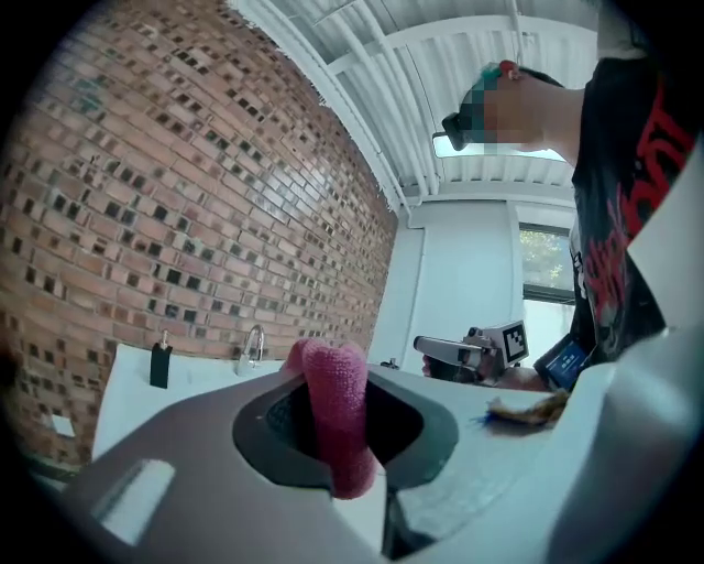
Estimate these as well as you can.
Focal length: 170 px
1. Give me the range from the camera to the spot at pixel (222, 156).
approx. 0.476 meters
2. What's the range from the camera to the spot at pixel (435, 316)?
approx. 1.471 meters
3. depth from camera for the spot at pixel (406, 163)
approx. 1.562 meters
